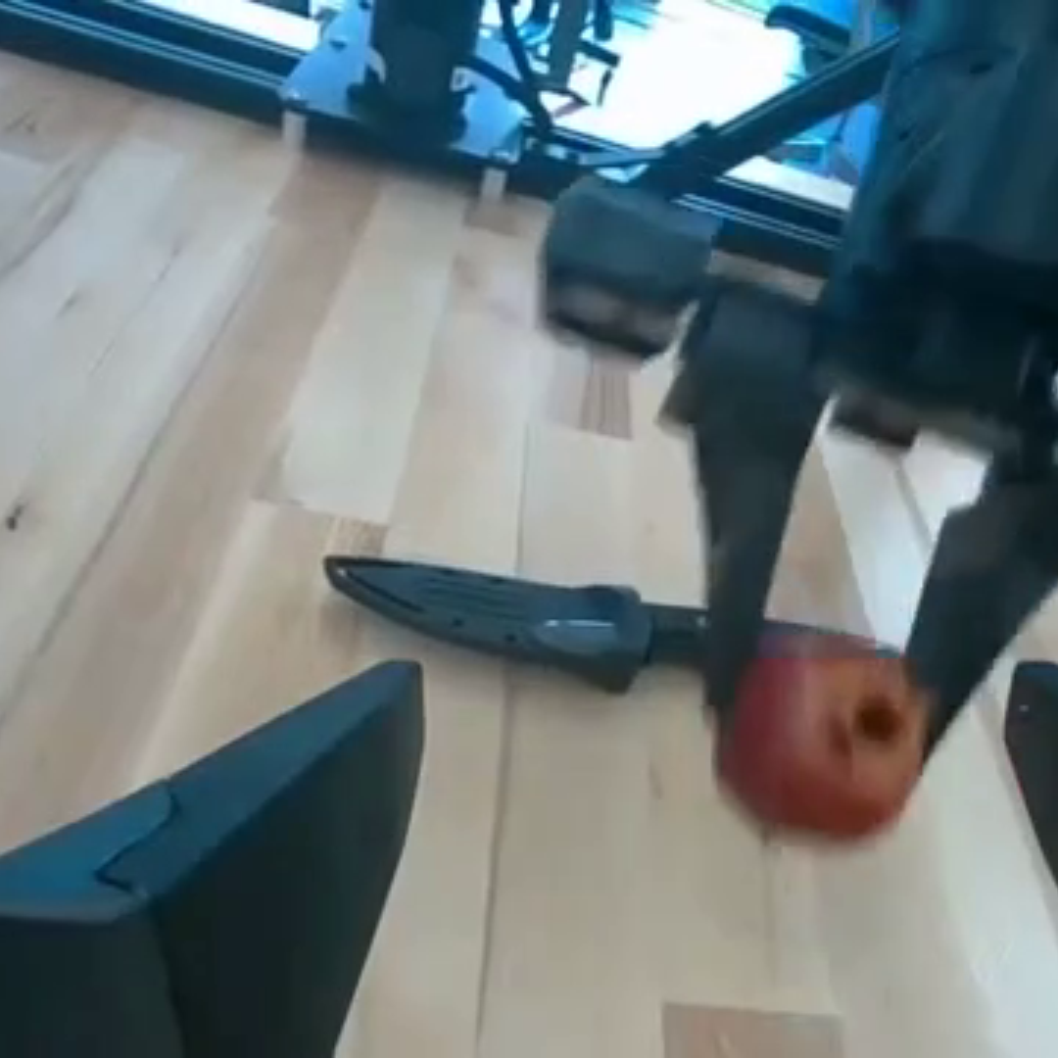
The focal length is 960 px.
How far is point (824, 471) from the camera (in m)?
0.421
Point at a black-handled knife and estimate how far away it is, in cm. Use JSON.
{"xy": [598, 633], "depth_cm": 28.8}
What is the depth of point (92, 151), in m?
0.433
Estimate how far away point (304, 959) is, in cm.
7.7
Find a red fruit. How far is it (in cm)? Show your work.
Pixel: (827, 724)
Edges: (789, 829), (865, 644)
Apparent span = sqrt((865 - 789)**2 + (829 - 644)**2) = 200 px
True span ~ 4.1 cm
Depth = focal length * true span / apparent span = 960 * 4.1 / 200 = 19.7 cm
